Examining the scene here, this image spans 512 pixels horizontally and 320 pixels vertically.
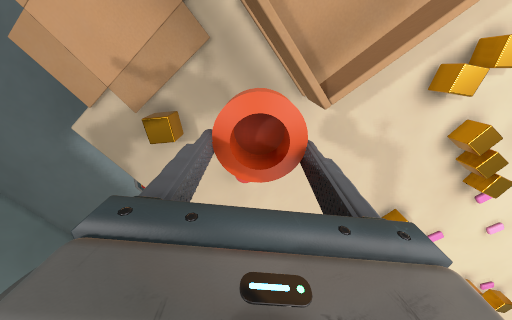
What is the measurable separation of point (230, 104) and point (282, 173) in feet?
0.286

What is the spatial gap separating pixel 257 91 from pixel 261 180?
0.298 ft

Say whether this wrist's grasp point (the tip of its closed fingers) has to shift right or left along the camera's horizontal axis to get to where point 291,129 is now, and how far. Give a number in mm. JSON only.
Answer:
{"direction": "right", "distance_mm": 31}

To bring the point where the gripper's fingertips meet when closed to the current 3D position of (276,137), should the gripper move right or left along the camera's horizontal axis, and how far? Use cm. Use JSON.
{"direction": "right", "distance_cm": 2.1}

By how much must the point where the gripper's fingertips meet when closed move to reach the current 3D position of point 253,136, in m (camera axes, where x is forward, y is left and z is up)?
(0.012, 0.005, 0.011)

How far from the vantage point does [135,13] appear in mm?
445

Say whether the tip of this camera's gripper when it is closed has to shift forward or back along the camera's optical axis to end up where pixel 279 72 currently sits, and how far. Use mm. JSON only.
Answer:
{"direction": "forward", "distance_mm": 300}

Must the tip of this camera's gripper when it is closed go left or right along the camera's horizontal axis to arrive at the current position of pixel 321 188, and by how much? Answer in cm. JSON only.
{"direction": "right", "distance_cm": 4.6}

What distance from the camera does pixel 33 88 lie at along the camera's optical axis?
122.3 centimetres

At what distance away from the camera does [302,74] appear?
0.335 meters

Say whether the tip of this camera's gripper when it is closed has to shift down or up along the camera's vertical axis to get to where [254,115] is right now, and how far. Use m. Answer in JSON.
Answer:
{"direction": "up", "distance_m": 0.033}

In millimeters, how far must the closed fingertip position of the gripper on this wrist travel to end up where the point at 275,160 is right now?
25

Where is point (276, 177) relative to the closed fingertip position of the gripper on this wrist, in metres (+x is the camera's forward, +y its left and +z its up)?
(-0.004, -0.019, -0.035)

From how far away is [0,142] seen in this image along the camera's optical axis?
138.7 cm

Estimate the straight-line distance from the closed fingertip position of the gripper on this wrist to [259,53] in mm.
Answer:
381

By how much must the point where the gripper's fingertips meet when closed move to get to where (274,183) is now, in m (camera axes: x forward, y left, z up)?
(0.455, -0.062, -0.098)

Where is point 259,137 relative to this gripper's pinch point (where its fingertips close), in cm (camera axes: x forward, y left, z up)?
(1.3, -0.1, 1.0)

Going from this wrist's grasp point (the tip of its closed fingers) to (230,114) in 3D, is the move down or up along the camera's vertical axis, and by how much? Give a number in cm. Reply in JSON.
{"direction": "up", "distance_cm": 2.5}

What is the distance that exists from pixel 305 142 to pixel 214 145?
9.0cm

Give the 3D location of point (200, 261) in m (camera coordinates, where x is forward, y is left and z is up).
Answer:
(0.055, 0.016, -0.029)
